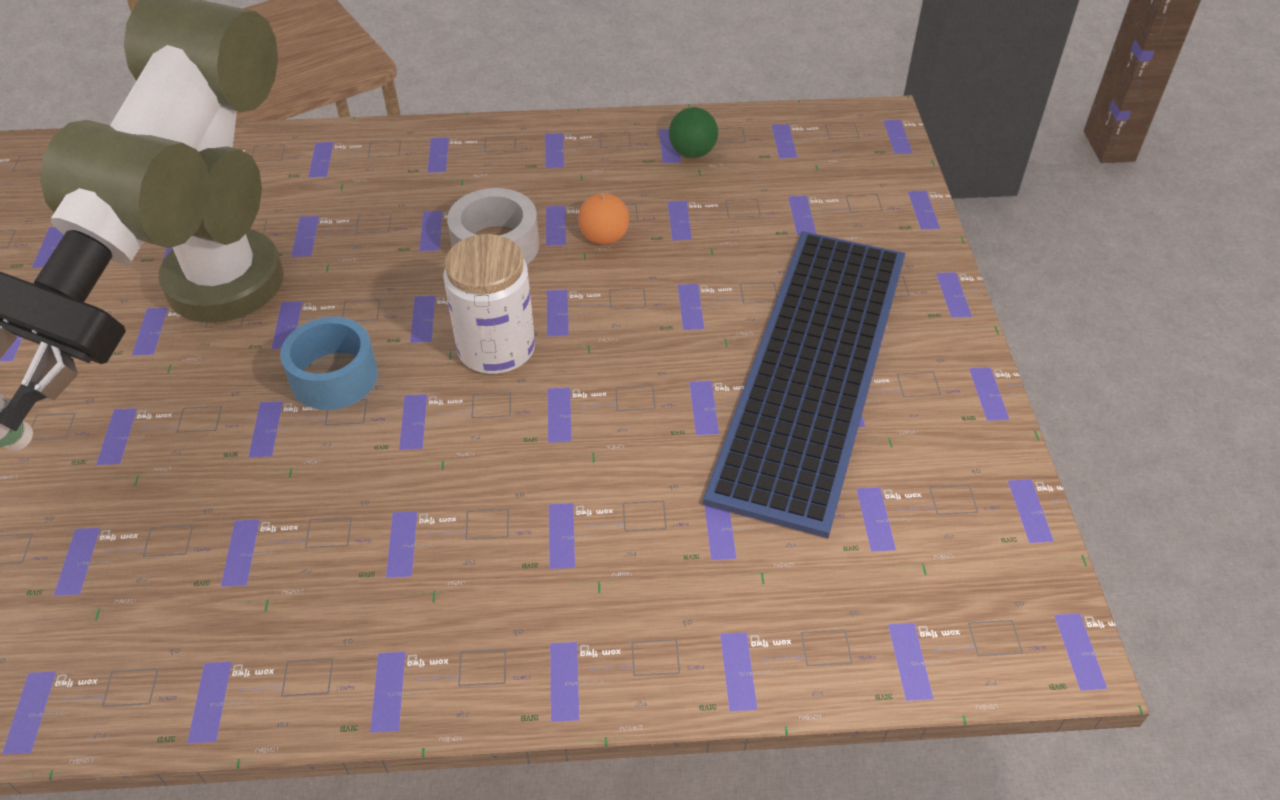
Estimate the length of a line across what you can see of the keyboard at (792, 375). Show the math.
Real span ≈ 12.7 cm
Edge pixels: (753, 365), (866, 395)
Span in the image = √((866 − 753)² + (395 − 365)²) = 117 px
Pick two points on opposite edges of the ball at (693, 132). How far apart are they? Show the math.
Real span ≈ 6.4 cm
Edge pixels: (693, 107), (693, 157)
Span in the image = 157 − 107 = 50 px
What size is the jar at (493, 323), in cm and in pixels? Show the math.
Real span ≈ 15.3 cm
Edge pixels: (479, 235), (502, 372)
Span in the image = √((502 − 479)² + (372 − 235)²) = 139 px
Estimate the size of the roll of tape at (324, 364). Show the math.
Real span ≈ 9.4 cm
Edge pixels: (287, 377), (372, 349)
Span in the image = √((372 − 287)² + (377 − 349)²) = 89 px
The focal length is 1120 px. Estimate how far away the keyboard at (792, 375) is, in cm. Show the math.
Depth = focal length × real span / span in the image = 1120 × 12.7 / 117 = 121.6 cm
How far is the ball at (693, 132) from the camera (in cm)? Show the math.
Depth = focal length × real span / span in the image = 1120 × 6.4 / 50 = 143.4 cm
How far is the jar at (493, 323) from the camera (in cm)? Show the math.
Depth = focal length × real span / span in the image = 1120 × 15.3 / 139 = 123.3 cm
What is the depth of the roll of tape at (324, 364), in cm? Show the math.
Depth = focal length × real span / span in the image = 1120 × 9.4 / 89 = 118.3 cm
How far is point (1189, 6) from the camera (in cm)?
253.7
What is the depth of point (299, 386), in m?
1.201
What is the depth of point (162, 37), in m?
1.160
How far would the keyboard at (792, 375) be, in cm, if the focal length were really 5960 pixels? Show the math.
Depth = focal length × real span / span in the image = 5960 × 12.7 / 117 = 646.9 cm
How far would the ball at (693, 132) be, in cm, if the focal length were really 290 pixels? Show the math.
Depth = focal length × real span / span in the image = 290 × 6.4 / 50 = 37.1 cm
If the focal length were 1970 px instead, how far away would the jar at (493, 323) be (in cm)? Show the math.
Depth = focal length × real span / span in the image = 1970 × 15.3 / 139 = 216.8 cm
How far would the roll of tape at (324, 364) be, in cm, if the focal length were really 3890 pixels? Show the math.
Depth = focal length × real span / span in the image = 3890 × 9.4 / 89 = 410.9 cm
